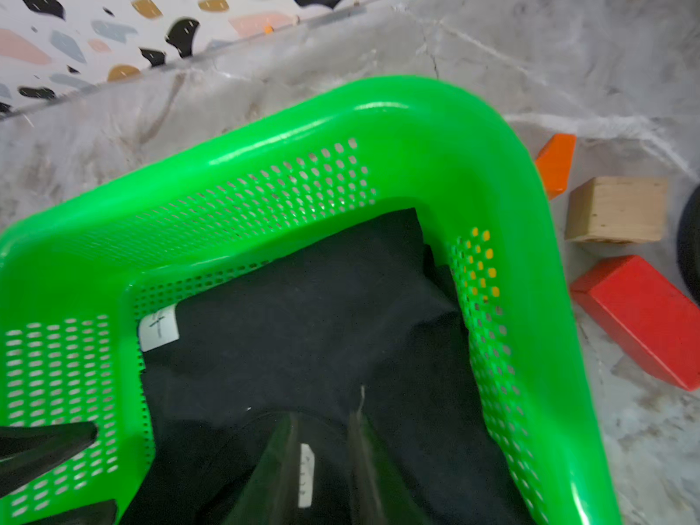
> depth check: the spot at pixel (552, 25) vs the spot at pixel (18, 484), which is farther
the spot at pixel (552, 25)
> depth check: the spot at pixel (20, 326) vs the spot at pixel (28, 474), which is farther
the spot at pixel (20, 326)
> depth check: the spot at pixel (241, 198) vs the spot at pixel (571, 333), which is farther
the spot at pixel (241, 198)
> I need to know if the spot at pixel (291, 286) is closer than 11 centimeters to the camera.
no
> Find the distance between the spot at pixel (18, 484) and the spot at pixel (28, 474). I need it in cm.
0.4 centimeters
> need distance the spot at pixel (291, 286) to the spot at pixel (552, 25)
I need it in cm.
23.1 centimeters
